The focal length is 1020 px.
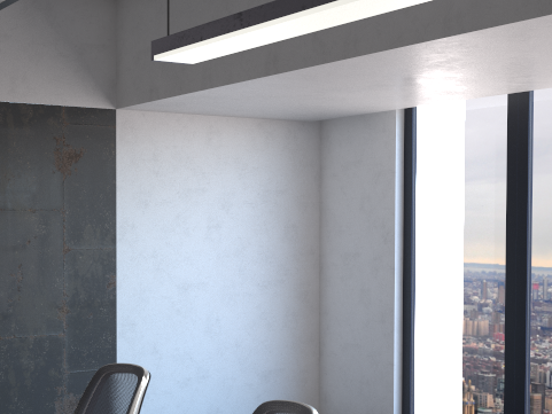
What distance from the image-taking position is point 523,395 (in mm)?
6751

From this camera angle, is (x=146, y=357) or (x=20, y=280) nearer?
(x=20, y=280)

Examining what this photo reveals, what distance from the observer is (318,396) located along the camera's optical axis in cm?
855

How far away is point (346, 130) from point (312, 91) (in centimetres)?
181

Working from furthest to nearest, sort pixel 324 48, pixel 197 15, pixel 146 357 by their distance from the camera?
pixel 146 357, pixel 197 15, pixel 324 48

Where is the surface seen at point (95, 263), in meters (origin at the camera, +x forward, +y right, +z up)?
(7.44, -1.32, -0.41)

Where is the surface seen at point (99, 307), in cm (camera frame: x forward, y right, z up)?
(745, -130, -75)

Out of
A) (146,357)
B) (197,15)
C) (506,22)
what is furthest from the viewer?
(146,357)

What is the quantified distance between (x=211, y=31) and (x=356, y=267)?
417cm

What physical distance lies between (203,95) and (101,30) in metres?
1.23

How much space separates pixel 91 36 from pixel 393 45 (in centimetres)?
319

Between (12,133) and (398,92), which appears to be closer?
(398,92)

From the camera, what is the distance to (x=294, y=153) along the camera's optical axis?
8.43 m

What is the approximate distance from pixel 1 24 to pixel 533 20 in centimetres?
414

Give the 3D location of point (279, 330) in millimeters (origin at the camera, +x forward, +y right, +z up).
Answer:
(8336, 28, -1021)

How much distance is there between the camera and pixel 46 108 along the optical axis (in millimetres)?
7255

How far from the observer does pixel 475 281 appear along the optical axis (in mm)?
7165

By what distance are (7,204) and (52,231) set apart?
1.23ft

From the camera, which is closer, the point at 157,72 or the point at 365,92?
the point at 365,92

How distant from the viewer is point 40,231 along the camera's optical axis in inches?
284

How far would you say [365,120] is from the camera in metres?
8.07

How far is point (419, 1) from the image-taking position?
346cm

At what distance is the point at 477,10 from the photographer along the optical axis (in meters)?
4.46
